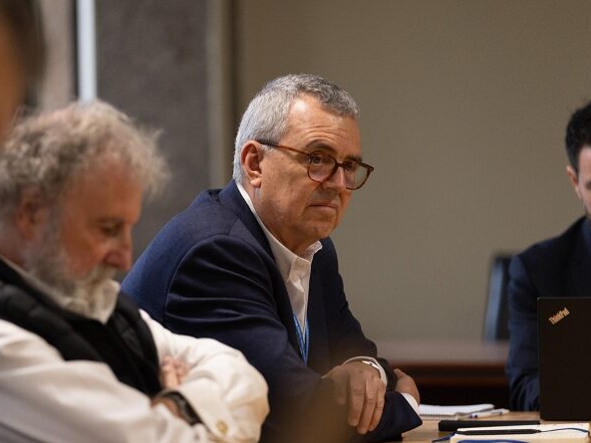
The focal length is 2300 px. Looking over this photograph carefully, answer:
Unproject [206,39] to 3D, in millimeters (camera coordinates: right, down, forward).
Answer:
(-464, -954, 12005)

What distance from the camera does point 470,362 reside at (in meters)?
8.82

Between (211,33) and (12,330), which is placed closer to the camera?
(12,330)

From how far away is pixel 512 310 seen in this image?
298 inches

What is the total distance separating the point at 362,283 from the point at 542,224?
109 centimetres

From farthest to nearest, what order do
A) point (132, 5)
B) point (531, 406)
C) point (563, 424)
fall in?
point (132, 5)
point (531, 406)
point (563, 424)

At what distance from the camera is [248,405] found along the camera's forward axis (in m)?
3.76

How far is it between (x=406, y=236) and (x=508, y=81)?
1055mm

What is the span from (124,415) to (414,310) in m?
9.81

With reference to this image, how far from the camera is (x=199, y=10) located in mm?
11989

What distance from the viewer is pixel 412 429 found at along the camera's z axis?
531cm

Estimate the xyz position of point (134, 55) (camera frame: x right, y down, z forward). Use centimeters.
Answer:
(-83, -86, 1185)

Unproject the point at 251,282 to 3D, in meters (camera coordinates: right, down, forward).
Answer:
(-0.10, 0.14, 5.16)

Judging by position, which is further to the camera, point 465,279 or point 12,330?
point 465,279

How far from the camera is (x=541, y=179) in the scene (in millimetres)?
12790

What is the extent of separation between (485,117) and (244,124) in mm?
7148

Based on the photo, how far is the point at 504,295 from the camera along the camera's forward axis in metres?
10.5

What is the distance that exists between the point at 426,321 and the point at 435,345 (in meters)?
2.17

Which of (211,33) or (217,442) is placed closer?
(217,442)

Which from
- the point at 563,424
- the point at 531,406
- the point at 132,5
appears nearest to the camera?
the point at 563,424

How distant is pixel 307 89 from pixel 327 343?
797 mm

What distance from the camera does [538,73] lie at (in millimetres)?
12813

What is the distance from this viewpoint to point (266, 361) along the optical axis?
486cm
